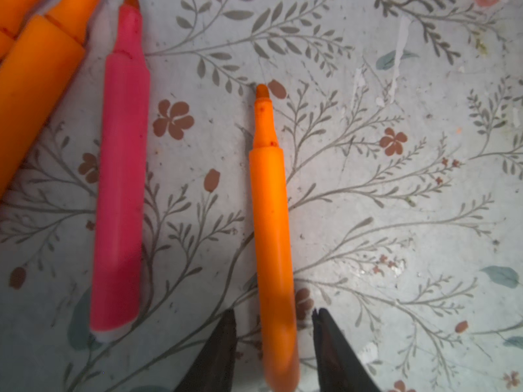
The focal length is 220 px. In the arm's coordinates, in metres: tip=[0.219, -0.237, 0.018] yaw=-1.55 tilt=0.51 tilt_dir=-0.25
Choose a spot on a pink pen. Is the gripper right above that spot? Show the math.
Pink pen: at (127, 75)
Going straight down, the gripper lands at: (273, 323)
Gap right in the image ≈ -0.054 m
Gap up in the image ≈ 0.092 m
Image right, in the arm's axes = (cos(yaw), sin(yaw)) = (cos(-1.55), sin(-1.55)) = (0.021, -1.000)
Image up, in the arm's axes = (-sin(yaw), cos(yaw)) = (1.000, 0.021)
Move = gap right × image right + gap up × image up = -0.054 × (0.021, -1.000) + 0.092 × (1.000, 0.021) = (0.091, 0.056) m
Goal = tip + move = (0.219, -0.237) + (0.091, 0.056) = (0.310, -0.181) m
Length of the move = √(0.091² + 0.056²) = 0.107 m
Lined up (within 0.02 m)? 0.107 ≥ 0.02, so no
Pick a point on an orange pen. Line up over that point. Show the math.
Orange pen: at (275, 279)
Going straight down, the gripper lands at: (273, 323)
Gap right in the image ≈ 0.000 m
Gap up in the image ≈ 0.019 m
Image right, in the arm's axes = (cos(yaw), sin(yaw)) = (cos(-1.55), sin(-1.55)) = (0.021, -1.000)
Image up, in the arm's axes = (-sin(yaw), cos(yaw)) = (1.000, 0.021)
Move = gap right × image right + gap up × image up = 0.000 × (0.021, -1.000) + 0.019 × (1.000, 0.021) = (0.019, 0.000) m
Goal = tip + move = (0.219, -0.237) + (0.019, 0.000) = (0.238, -0.237) m
Length of the move = √(0.019² + 0.000²) = 0.019 m
Lined up already (within 0.02 m)? 0.019 < 0.02, so yes
